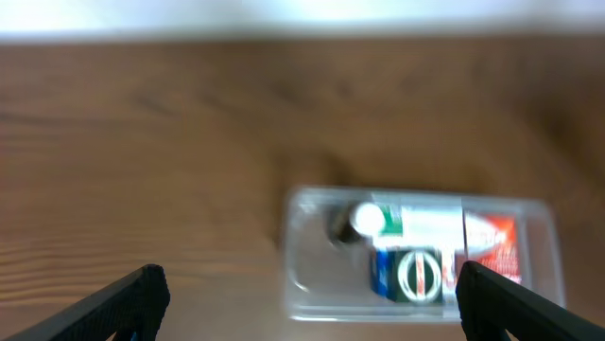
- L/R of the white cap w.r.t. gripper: Right
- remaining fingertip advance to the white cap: 18.8 centimeters
